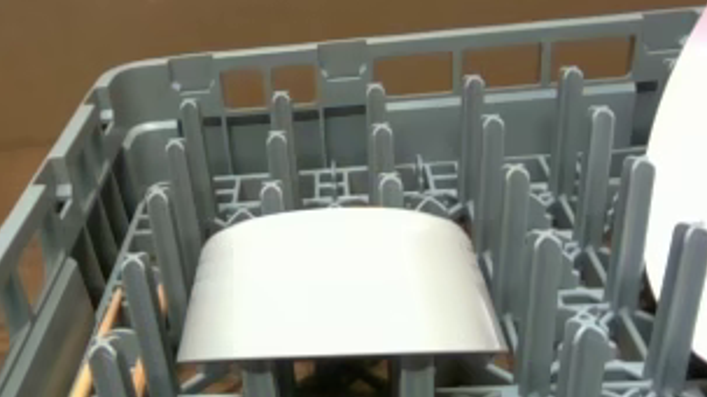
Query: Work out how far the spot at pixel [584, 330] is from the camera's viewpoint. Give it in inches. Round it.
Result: It's roughly 9 inches from the lens.
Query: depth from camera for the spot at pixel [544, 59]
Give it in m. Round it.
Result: 0.48 meters, roughly.
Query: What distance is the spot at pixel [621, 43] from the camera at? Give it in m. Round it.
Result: Approximately 0.51 meters.
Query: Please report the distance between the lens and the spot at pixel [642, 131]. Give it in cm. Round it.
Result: Roughly 50 centimeters from the viewpoint.
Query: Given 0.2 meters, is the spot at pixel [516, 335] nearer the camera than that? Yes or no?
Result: No.
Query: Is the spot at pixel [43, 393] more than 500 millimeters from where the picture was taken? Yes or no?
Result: No.
